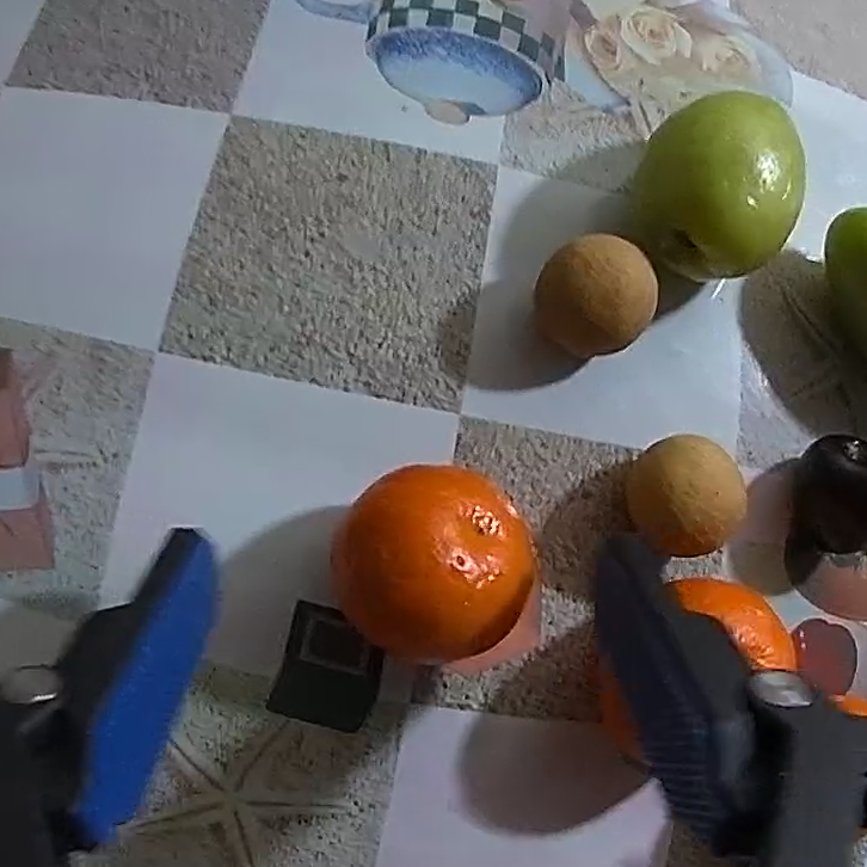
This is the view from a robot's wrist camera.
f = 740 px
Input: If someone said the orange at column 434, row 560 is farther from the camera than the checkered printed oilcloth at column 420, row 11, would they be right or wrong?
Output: wrong
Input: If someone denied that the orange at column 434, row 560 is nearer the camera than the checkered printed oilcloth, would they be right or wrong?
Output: wrong
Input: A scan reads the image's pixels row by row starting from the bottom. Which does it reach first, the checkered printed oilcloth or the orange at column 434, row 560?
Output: the orange
